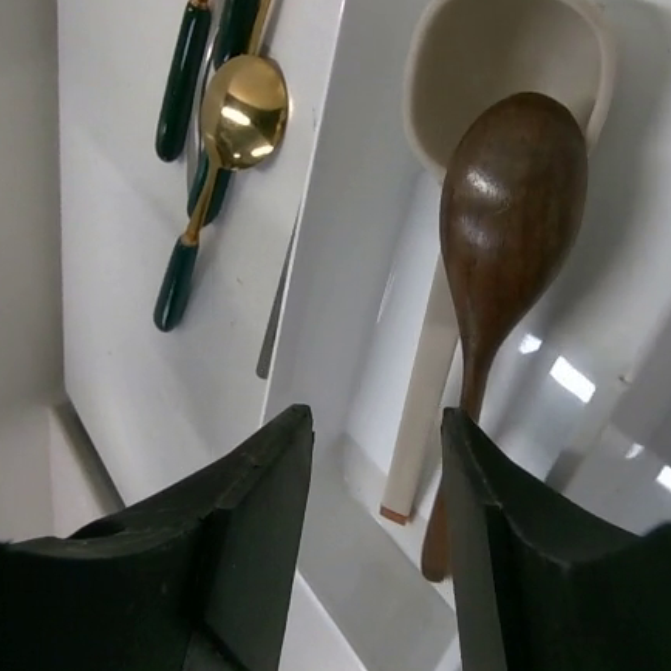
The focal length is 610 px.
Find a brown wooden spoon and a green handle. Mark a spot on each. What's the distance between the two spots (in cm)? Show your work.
Brown wooden spoon: pixel (517, 169), depth ≈ 12.3 cm
Green handle: pixel (177, 285), depth ≈ 32.4 cm
Difference across the image ≈ 14.3 cm
Depth difference = 32.4 - 12.3 = 20.1 cm
Distance = √(difference across the image² + depth difference²) = √(14.3² + 20.1²) = 24.7 cm
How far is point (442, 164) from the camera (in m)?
0.144
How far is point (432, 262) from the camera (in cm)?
19.0
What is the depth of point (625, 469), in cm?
14.9
